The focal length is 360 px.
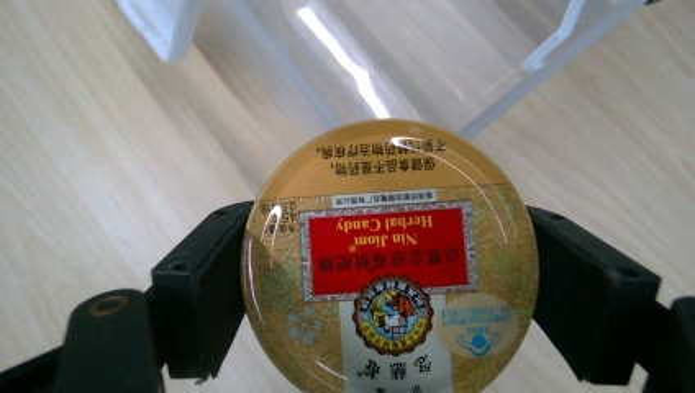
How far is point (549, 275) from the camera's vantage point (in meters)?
0.080

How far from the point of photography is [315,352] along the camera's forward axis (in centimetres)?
7.4

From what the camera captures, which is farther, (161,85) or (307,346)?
(161,85)

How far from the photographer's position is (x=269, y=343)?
0.075m

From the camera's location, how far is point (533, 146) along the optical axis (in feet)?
0.785

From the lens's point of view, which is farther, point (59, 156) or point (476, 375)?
point (59, 156)

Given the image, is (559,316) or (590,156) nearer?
(559,316)

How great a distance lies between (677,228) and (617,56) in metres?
0.125

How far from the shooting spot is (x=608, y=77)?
0.818 ft

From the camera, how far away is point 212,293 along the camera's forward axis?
2.72 inches

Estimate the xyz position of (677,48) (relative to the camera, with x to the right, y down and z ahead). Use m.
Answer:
(0.238, -0.107, 0.254)

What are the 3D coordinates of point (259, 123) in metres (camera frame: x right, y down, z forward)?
(-0.057, -0.049, 0.233)

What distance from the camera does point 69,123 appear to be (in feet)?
0.747

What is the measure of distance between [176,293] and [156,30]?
165mm

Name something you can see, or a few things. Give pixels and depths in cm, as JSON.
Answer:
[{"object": "round gold candy tin", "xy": [390, 262], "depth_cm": 7.5}]

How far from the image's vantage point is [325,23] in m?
0.247
